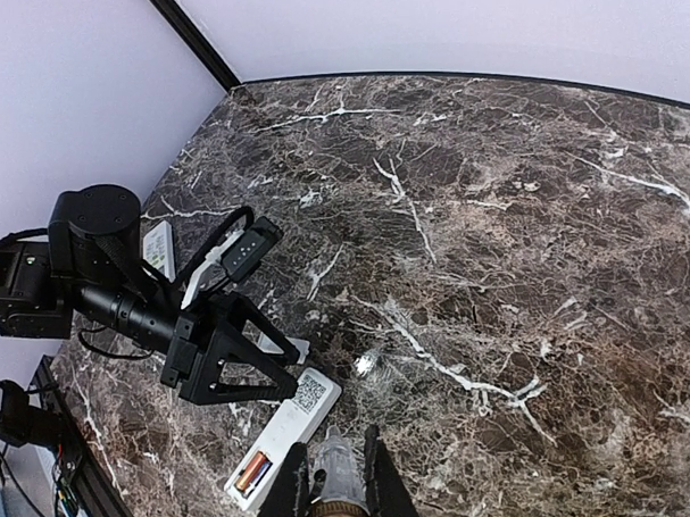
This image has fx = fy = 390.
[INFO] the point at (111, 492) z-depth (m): 0.38
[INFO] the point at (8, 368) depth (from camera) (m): 0.55
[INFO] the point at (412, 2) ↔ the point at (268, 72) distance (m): 0.39
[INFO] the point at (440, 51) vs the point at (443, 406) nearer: point at (443, 406)
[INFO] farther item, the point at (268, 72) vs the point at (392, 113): point at (268, 72)
